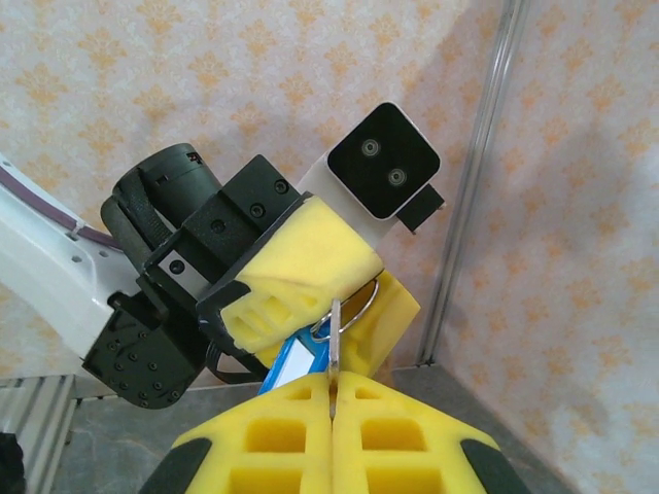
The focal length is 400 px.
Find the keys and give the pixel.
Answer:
(332, 345)

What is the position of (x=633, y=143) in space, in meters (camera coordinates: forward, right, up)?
(0.583, 0.439, 0.146)

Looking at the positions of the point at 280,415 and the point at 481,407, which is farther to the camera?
the point at 481,407

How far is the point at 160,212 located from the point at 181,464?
190mm

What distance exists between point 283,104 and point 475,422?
666 millimetres

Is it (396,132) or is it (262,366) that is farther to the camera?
(396,132)

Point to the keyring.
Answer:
(359, 305)

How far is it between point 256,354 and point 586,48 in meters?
0.761

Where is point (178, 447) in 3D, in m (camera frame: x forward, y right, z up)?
(0.064, -0.025, -0.033)

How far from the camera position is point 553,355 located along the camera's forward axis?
68.2 centimetres

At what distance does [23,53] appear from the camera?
53.1 centimetres

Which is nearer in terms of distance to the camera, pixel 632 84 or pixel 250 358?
pixel 250 358

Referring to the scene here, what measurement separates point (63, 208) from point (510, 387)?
2.531ft

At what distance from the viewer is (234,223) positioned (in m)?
0.169

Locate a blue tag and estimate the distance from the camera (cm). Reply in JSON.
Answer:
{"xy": [286, 368], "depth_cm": 12.7}

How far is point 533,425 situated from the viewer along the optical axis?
70.6cm

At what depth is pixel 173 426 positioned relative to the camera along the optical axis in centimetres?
61.2

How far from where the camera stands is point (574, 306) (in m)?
0.655

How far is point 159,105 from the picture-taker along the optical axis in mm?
608

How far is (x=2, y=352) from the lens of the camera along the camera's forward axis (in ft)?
2.088
